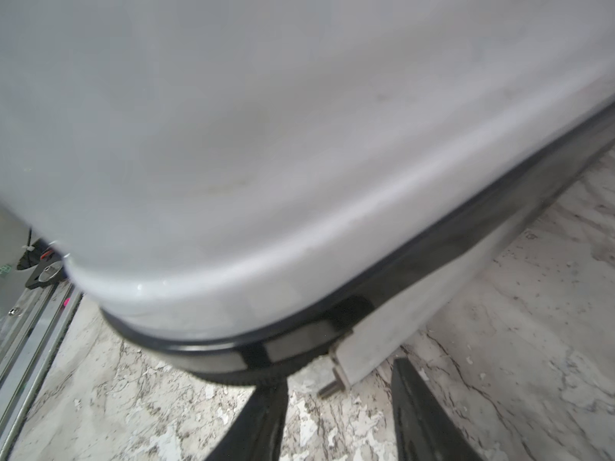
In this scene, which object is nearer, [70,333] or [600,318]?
[600,318]

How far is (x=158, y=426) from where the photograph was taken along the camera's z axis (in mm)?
202

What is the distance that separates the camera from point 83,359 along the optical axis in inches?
10.54

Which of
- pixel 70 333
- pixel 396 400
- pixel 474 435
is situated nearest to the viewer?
pixel 396 400

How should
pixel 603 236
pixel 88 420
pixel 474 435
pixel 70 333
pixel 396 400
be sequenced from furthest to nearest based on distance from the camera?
pixel 70 333 → pixel 88 420 → pixel 603 236 → pixel 474 435 → pixel 396 400

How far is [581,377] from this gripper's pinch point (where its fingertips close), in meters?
0.15

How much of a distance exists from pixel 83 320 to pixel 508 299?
0.41 m

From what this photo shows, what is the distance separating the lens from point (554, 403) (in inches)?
5.13

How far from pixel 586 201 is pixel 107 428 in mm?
420

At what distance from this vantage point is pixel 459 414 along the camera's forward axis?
142mm

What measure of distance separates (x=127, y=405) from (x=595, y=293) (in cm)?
35.2

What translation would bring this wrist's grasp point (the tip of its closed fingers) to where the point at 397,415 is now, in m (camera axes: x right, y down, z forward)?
(0.026, 0.018, 0.005)

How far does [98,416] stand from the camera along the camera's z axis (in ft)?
0.73

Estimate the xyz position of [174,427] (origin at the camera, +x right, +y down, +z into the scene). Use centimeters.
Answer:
(-9.5, 13.3, 19.7)

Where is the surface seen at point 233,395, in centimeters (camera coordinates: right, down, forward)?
(-5.3, 11.3, 19.6)

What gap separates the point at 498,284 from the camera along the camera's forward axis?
17.7 centimetres

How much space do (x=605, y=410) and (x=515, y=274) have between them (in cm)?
8.1

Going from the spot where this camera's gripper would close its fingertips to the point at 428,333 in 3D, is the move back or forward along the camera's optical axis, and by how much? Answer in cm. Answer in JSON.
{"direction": "forward", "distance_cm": 7.9}

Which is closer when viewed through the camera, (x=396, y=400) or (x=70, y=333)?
(x=396, y=400)

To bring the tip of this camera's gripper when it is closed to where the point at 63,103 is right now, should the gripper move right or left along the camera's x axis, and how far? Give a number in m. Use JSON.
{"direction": "left", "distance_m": 0.046}

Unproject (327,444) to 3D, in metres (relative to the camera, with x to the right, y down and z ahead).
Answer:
(0.013, 0.121, 0.157)

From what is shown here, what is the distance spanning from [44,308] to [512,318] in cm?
47.9

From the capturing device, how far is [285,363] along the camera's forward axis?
7.1 cm

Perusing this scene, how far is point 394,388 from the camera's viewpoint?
99mm

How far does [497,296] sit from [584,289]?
2.14 inches

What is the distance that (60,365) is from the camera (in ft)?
0.90

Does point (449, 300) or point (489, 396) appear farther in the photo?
point (449, 300)
